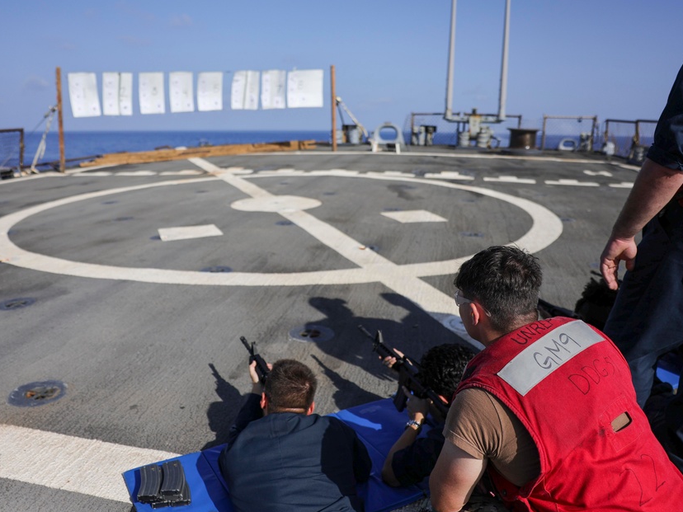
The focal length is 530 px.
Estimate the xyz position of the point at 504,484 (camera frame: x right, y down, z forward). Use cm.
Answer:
(61, 85, 199)

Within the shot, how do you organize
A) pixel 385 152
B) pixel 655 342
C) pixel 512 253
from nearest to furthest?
1. pixel 512 253
2. pixel 655 342
3. pixel 385 152

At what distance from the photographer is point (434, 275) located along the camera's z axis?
6377 mm

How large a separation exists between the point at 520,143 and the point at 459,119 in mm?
4400

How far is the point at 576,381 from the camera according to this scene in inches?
69.9

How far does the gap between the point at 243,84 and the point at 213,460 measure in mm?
22001

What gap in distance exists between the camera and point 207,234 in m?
8.23

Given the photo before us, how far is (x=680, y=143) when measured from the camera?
2323mm

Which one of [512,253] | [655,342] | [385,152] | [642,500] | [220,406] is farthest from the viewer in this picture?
[385,152]

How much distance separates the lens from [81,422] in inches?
133

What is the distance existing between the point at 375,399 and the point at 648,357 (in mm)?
1773

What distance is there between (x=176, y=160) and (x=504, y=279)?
19.7m

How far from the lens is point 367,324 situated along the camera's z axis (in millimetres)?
5024

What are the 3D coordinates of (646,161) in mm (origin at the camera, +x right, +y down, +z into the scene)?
(1422, -443, 2538)

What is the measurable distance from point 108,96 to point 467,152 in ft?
47.6

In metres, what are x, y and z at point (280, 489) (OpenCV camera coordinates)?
(-0.27, 1.04, 2.32)

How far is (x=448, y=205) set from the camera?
10.6m

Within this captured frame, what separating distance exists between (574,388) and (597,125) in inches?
1021

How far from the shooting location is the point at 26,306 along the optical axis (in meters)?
5.36

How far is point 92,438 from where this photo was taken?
127 inches

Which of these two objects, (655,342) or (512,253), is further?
(655,342)

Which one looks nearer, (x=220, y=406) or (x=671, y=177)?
(x=671, y=177)

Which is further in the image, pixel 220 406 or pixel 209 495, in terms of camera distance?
pixel 220 406
